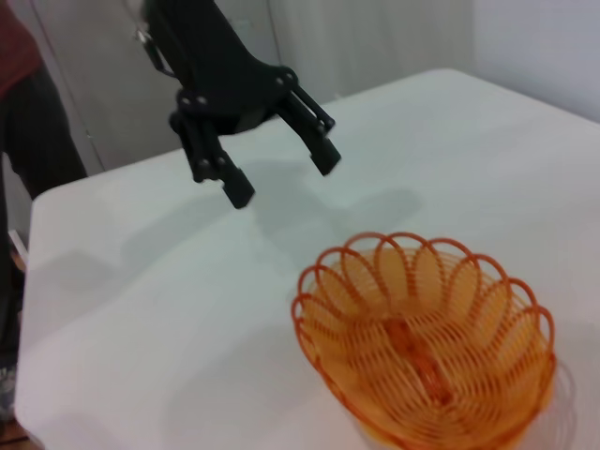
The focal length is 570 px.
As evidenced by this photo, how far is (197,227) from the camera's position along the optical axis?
576 mm

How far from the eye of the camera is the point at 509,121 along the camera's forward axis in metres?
0.668

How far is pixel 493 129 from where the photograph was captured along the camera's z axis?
65.8 cm

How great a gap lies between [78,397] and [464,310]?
10.72 inches

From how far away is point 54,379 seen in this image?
0.422 m

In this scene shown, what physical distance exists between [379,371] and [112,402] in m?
0.186

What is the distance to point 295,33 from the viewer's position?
1580 mm

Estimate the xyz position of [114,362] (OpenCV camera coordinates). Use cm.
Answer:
(-14.3, 10.1, 42.7)

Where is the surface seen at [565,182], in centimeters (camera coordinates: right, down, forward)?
(24.4, -4.2, 53.9)

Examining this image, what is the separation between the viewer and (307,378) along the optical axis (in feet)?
1.259

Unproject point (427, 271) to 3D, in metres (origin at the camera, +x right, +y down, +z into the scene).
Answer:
(0.084, 0.031, 0.394)

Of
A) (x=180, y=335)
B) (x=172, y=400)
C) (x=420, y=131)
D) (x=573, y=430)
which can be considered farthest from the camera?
(x=420, y=131)

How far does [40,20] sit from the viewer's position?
1748 millimetres

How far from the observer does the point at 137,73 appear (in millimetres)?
1880

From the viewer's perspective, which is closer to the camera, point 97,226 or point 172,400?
point 172,400

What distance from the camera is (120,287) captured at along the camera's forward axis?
50.8cm

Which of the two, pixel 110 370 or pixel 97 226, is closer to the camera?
pixel 110 370

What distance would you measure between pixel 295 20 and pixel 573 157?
3.681 feet

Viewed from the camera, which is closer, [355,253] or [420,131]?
[355,253]

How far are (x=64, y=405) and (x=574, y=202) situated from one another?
44.5 centimetres

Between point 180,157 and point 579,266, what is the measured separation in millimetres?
487

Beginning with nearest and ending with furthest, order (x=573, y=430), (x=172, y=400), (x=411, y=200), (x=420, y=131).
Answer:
(x=573, y=430) < (x=172, y=400) < (x=411, y=200) < (x=420, y=131)

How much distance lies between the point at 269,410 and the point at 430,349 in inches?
4.32
